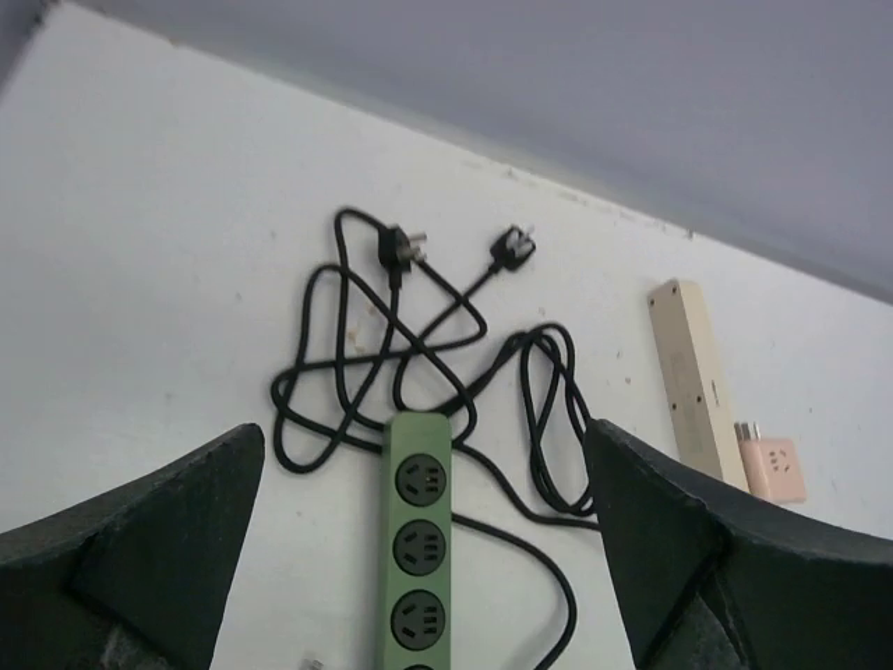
Operator: Slicing the image top to bottom at a point between the plug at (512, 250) and the beige power strip, would the beige power strip be in the left or right half?
A. left B. right
Robot: B
Operator: If the plug were stacked directly on top of the beige power strip, which way would the plug have to shift sideways in the image: left or right?
A. right B. left
Robot: A
Operator: A caption banner slides in from one edge of the photo. From which edge, top or bottom, must it come to cover the plug before the beige power strip?
A. top B. bottom
Robot: A
Operator: Sweeping upward from the bottom border of the picture, would the plug be reached after the beige power strip?
A. no B. yes
Robot: B
